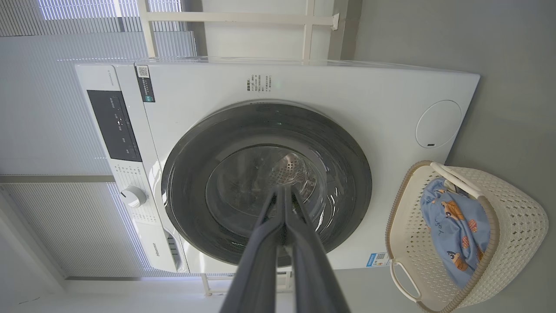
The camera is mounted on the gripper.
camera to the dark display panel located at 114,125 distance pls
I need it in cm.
Roughly 43.1 centimeters
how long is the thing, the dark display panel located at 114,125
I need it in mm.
Roughly 148 millimeters
